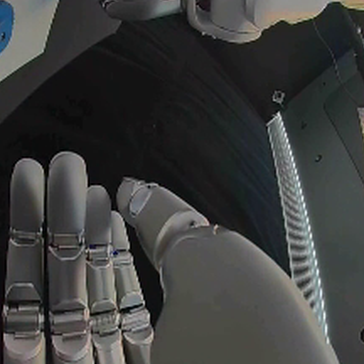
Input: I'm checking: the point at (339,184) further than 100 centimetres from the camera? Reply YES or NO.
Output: YES
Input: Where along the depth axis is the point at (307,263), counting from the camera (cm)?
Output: roughly 185.2 centimetres
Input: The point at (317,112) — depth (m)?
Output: roughly 2.607 metres
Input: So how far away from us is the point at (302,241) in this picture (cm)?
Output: roughly 202.0 centimetres
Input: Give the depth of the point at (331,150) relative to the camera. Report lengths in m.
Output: roughly 2.185 metres
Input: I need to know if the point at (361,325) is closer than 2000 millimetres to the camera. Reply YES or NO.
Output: YES
